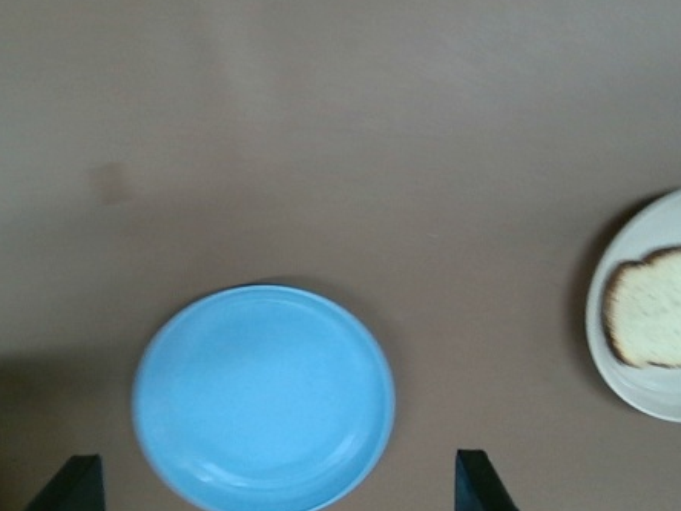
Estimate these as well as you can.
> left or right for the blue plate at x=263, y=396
Left.
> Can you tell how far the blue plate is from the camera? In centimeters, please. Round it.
48 cm.
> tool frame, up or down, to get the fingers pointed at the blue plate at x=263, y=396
Down.
